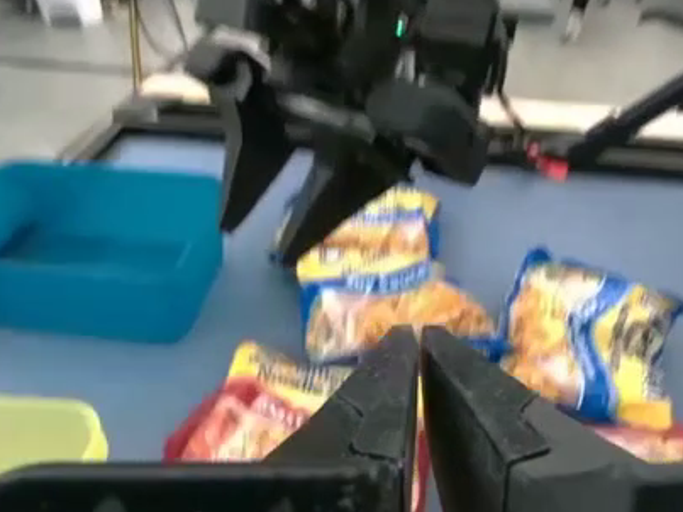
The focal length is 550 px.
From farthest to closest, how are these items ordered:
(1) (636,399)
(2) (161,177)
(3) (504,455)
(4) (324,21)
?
(2) (161,177)
(1) (636,399)
(4) (324,21)
(3) (504,455)

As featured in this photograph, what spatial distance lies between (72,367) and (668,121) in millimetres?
689

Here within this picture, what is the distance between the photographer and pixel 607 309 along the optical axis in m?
0.364

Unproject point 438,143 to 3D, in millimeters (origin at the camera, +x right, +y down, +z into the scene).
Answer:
(40, -47, 225)

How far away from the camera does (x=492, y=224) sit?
498 mm

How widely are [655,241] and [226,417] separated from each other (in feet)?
1.316

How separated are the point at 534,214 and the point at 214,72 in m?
0.330

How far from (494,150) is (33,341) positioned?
1.482 ft

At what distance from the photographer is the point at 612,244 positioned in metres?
0.473

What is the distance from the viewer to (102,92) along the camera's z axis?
2.705 metres

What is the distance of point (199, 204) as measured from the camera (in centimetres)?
44.1

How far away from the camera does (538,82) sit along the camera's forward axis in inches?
109.95

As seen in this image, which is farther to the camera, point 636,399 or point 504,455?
point 636,399

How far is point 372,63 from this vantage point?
0.270m

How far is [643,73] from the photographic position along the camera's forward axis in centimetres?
288.8

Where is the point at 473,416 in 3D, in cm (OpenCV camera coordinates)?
(1.7, 2.0, 6.9)

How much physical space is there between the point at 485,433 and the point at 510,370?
0.296 m

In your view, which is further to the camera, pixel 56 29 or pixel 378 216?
pixel 56 29

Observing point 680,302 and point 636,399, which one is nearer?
point 636,399

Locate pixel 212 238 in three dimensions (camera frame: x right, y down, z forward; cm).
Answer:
(-9.5, -1.3, 41.1)

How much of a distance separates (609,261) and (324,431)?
45.6 centimetres

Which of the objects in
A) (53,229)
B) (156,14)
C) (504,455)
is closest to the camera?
(504,455)

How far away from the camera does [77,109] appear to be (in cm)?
257.6
